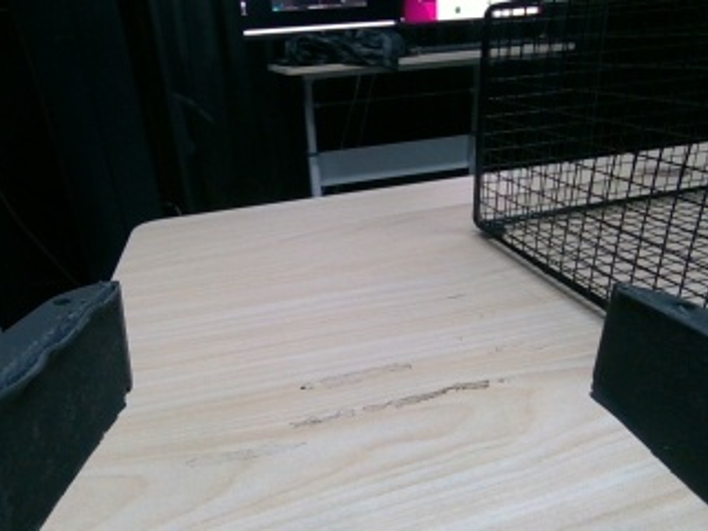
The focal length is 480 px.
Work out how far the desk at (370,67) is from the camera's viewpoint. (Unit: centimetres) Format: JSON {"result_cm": 163.4}
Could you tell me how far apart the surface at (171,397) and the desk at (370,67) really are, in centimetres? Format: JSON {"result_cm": 158.1}
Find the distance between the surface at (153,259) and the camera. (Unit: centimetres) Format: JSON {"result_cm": 42.3}
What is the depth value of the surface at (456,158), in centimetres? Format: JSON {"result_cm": 198.3}
